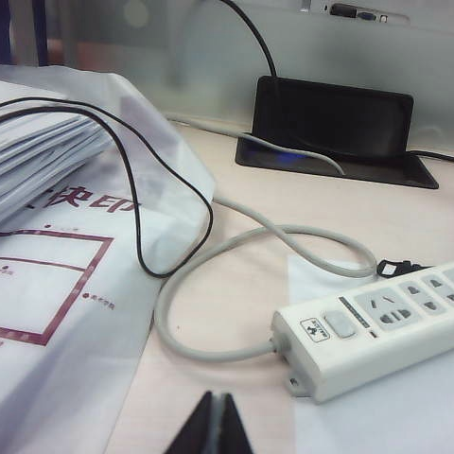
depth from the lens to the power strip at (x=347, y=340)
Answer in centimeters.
26.2
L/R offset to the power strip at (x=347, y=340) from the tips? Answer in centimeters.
right: 6.2
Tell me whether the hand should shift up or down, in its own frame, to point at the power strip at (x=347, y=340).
down
